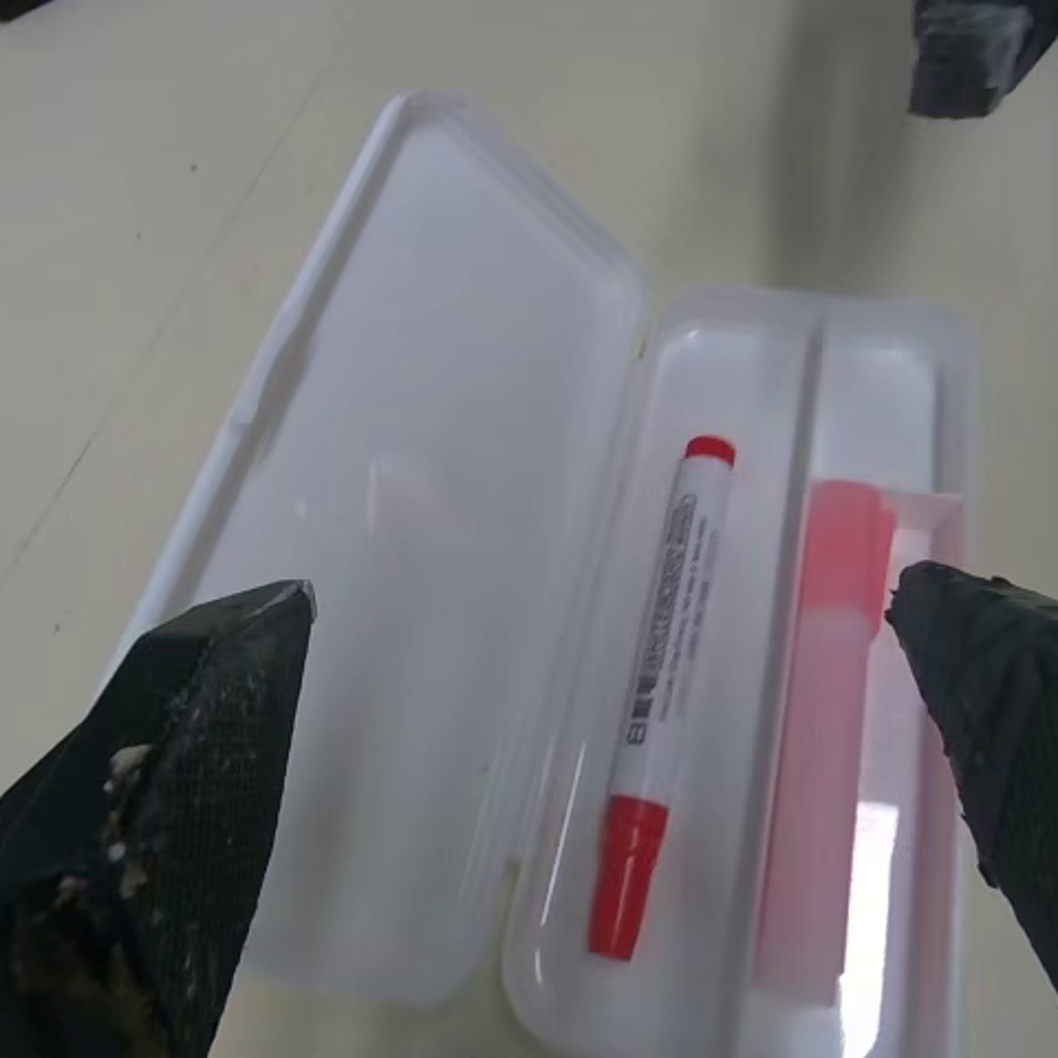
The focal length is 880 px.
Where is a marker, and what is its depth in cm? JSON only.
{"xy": [651, 739], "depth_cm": 20.0}
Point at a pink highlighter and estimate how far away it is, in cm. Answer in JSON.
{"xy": [801, 937], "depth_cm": 18.2}
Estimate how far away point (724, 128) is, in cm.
31.0
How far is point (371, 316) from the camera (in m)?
0.19
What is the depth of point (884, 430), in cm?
23.9
